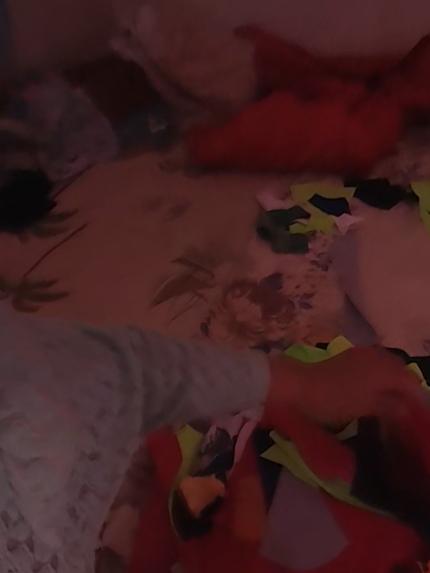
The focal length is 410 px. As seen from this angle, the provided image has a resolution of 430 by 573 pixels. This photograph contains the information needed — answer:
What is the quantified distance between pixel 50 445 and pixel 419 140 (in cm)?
127.9

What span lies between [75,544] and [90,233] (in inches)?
29.10

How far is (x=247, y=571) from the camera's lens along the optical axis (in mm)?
440

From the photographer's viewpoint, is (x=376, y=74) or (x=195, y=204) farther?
(x=376, y=74)

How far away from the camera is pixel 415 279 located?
2.670 ft

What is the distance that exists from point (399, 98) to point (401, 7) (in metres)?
0.47

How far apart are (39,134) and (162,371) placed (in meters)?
0.83

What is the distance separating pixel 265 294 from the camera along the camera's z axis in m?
0.81

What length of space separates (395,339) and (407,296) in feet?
0.34

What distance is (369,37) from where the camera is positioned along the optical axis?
1.48m

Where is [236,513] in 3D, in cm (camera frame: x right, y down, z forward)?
(2.8, 28.6, 50.1)

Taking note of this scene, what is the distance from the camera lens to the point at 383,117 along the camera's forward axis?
114.2 cm

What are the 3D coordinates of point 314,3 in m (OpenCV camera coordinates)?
(0.308, -0.865, 1.303)

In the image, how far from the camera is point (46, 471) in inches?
7.55

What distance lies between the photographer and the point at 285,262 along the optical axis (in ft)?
2.86

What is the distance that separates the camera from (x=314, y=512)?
0.47m

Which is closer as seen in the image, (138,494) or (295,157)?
(138,494)

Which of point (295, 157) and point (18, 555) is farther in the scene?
point (295, 157)

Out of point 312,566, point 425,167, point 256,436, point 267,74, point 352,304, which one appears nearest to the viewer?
point 312,566

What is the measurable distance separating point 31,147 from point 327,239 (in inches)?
28.03

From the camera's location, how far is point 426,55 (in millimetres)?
1193

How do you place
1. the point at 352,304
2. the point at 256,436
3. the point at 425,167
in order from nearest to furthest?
the point at 256,436
the point at 352,304
the point at 425,167

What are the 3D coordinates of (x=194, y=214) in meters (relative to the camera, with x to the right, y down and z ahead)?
(-0.046, -0.168, 0.978)
